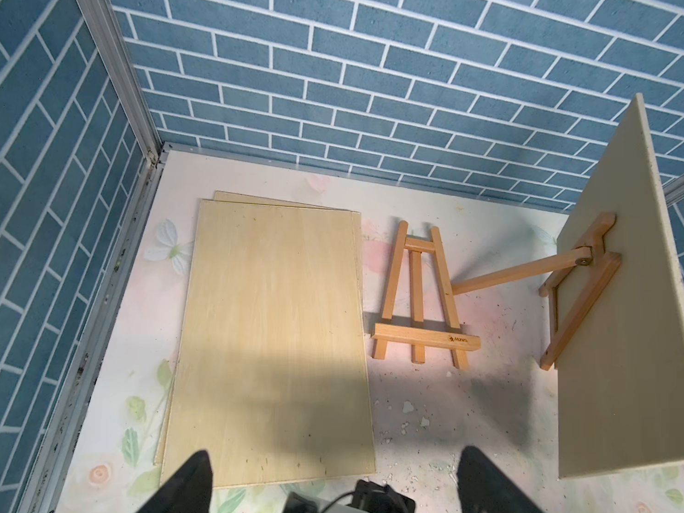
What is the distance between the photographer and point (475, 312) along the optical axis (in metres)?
0.63

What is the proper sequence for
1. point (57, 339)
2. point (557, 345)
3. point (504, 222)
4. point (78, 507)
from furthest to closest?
point (504, 222), point (557, 345), point (57, 339), point (78, 507)

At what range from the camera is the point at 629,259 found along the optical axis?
1.258ft

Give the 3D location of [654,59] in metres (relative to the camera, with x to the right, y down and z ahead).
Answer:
(0.517, -0.304, 0.548)

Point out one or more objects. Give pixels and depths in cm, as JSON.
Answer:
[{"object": "folded easel", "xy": [418, 291], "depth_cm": 60.7}, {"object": "flat boards", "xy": [277, 340], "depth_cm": 50.8}, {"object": "standing easel", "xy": [583, 262], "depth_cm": 46.2}]

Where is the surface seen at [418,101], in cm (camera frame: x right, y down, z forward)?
(14.4, -27.3, 61.1)

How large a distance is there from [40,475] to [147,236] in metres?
0.36

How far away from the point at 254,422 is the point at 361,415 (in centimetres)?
16.6

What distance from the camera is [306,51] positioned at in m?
0.54

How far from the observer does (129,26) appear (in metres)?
0.51

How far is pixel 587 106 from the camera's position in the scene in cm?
61.6

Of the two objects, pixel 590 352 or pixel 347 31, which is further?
pixel 347 31

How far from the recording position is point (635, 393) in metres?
0.32

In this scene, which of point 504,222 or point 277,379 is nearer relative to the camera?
point 277,379

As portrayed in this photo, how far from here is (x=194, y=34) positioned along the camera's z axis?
52.1cm

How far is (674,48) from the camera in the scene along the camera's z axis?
1.750 ft

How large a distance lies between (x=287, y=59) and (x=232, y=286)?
378 mm

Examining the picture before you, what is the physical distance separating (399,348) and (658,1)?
61.8 cm
